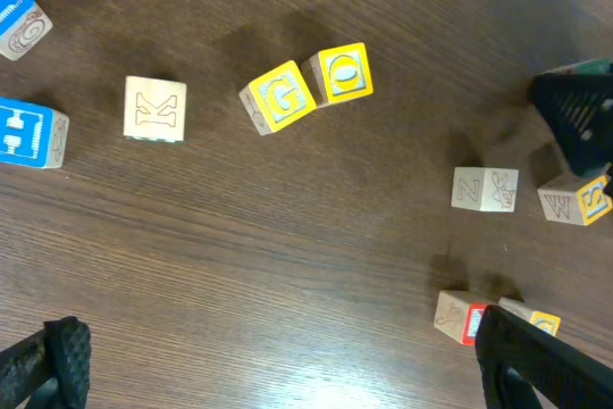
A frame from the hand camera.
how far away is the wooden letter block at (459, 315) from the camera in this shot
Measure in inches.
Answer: 10.5 inches
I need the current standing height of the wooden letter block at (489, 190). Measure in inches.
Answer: 1.2 inches
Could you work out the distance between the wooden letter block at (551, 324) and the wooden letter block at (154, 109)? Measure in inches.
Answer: 12.7 inches
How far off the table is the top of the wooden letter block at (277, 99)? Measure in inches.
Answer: 1.2 inches
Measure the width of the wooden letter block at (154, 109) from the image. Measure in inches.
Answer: 1.2 inches
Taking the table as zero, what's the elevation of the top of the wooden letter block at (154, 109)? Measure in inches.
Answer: 1.2 inches
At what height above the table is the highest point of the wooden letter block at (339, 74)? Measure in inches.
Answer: 1.2 inches
